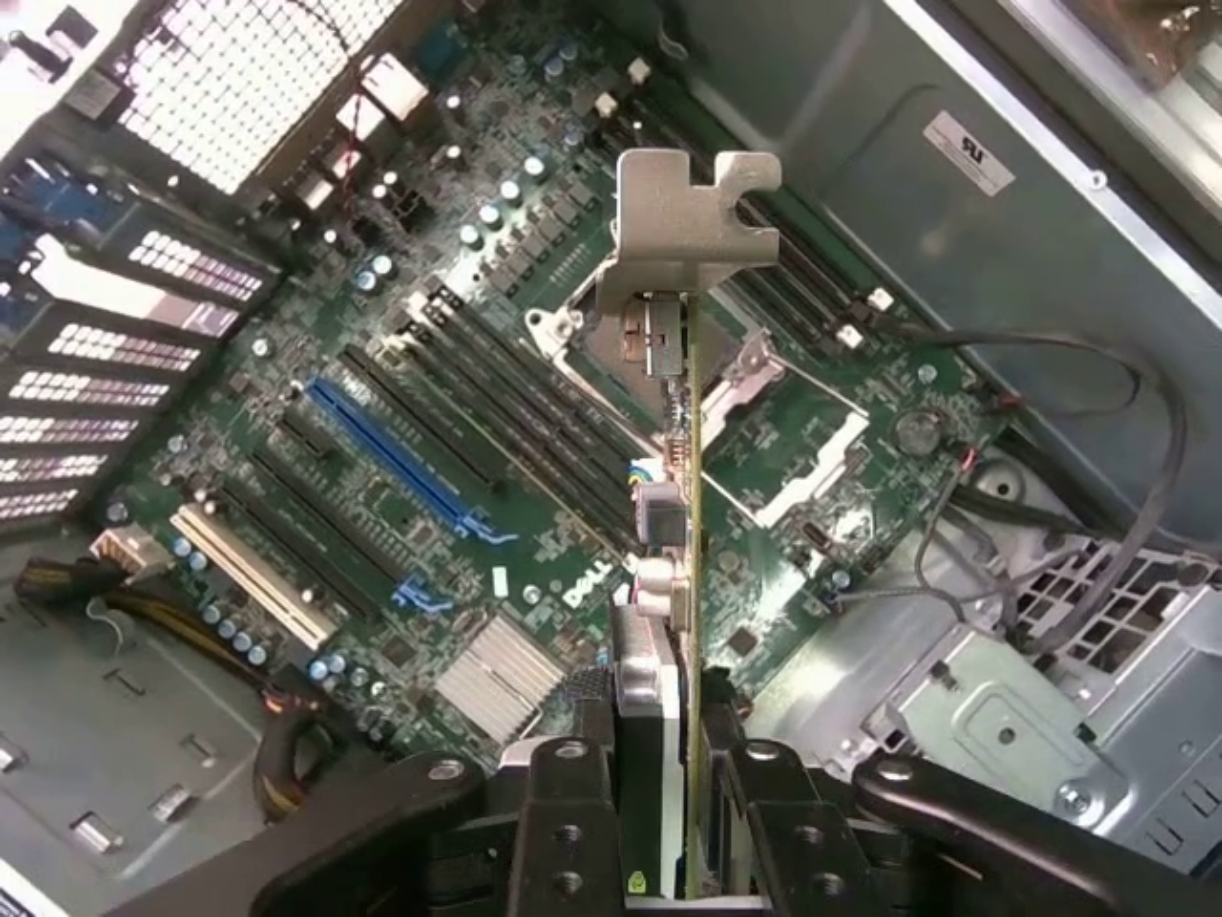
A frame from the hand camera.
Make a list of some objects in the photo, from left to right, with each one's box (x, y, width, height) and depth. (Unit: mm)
1. black cable: [13, 556, 115, 52]; 273 mm
2. green motherboard: [97, 2, 902, 760]; 340 mm
3. black cable: [101, 588, 166, 105]; 328 mm
4. black cable: [252, 697, 88, 124]; 277 mm
5. silver heatsink: [435, 615, 128, 128]; 336 mm
6. black cable: [951, 485, 172, 56]; 354 mm

